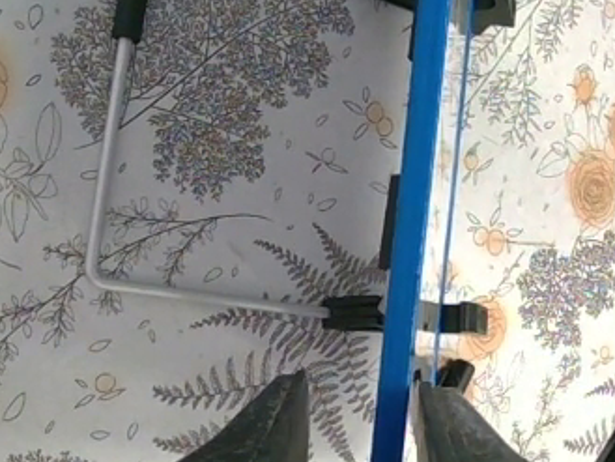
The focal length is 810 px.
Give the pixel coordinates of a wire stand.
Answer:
[113,128]

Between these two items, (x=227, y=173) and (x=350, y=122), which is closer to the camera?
(x=227, y=173)

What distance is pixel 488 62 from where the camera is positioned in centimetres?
39.5

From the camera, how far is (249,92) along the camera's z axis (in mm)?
333

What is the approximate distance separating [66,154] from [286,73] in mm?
97

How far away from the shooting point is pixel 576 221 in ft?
1.392

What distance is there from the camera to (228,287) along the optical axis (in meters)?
0.327

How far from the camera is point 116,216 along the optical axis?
306 millimetres

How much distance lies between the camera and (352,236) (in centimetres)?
35.6

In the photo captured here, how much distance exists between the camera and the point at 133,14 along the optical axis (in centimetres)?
30.5

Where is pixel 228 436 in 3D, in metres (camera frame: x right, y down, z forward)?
(-0.010, 0.028, 0.108)

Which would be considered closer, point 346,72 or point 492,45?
point 346,72

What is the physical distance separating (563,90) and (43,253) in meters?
0.274

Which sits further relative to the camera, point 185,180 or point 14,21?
point 185,180

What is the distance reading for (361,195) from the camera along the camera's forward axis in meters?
0.358

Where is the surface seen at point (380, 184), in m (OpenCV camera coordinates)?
(0.034, -0.020, 0.364)

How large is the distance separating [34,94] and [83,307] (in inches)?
3.02

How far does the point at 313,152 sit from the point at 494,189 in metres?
0.103
